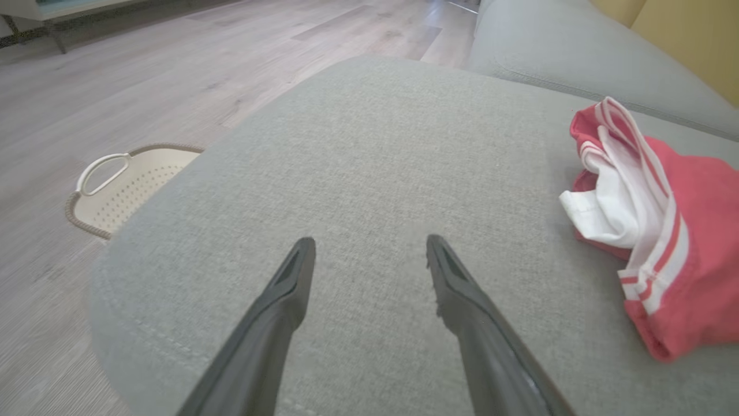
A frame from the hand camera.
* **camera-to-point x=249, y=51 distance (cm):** 136.6
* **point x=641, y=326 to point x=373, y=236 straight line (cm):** 15.2
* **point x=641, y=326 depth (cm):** 14.0
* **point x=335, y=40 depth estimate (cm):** 159.9
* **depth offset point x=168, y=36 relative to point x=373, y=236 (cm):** 126.9
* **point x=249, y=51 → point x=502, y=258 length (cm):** 161.2
